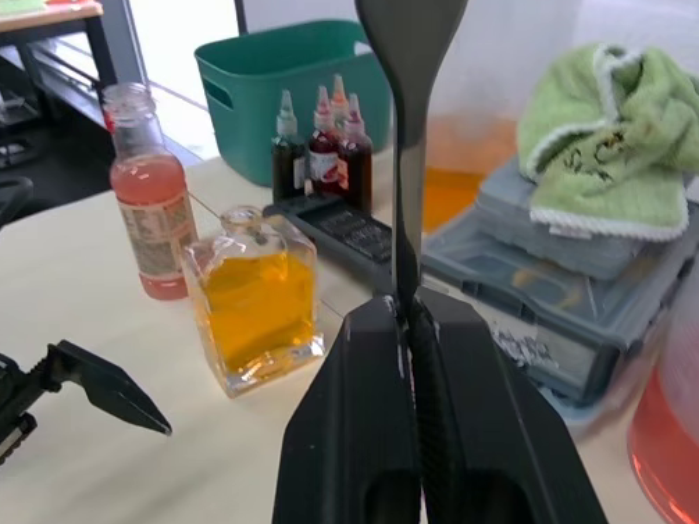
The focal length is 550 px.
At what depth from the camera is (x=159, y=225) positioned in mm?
468

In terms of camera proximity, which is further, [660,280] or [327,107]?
[327,107]

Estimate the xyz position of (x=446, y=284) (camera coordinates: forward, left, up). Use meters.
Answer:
(0.413, -0.073, -0.017)

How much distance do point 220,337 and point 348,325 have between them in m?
0.332

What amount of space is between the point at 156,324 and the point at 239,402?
0.407 ft

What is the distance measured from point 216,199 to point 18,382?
1.442 ft

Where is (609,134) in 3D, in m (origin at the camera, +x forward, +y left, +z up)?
(0.356, -0.170, 0.084)

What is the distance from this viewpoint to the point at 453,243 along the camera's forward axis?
1.404ft

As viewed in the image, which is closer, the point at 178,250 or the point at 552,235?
the point at 552,235

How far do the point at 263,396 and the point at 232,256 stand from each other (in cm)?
11.8

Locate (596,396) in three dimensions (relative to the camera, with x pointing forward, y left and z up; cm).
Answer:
(36.6, -16.7, -9.1)

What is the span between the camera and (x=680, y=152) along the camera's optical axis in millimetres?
366

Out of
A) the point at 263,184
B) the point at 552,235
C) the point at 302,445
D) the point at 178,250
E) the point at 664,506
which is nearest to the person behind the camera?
the point at 302,445

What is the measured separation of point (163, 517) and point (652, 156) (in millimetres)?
399

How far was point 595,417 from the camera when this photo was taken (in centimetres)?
36.2

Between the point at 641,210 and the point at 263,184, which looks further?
the point at 263,184

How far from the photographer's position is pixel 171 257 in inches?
19.23

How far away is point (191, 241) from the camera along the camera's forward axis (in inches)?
19.63

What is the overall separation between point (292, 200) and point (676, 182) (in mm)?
362

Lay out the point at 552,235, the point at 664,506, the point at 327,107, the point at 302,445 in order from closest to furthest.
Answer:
the point at 302,445
the point at 664,506
the point at 552,235
the point at 327,107

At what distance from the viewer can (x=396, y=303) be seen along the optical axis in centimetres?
9.3

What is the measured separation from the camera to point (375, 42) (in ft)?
0.285

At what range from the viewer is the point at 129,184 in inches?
17.77
